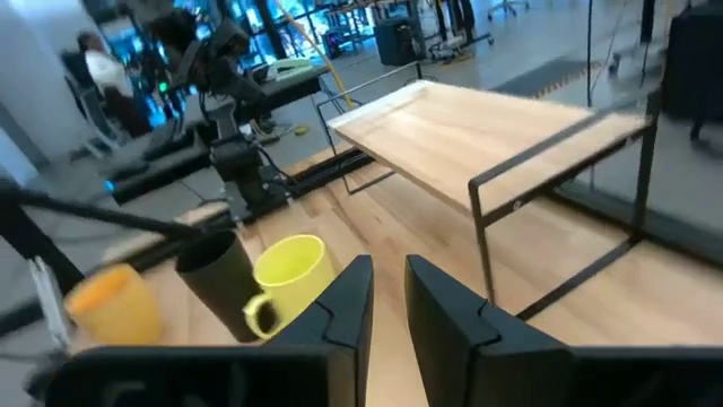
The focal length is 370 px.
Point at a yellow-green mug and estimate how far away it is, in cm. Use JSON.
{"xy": [299, 254], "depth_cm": 47.4}
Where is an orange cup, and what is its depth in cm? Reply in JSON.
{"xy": [111, 305], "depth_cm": 45.8}
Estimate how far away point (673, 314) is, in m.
0.337
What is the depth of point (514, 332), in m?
0.063
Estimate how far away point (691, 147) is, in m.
1.782
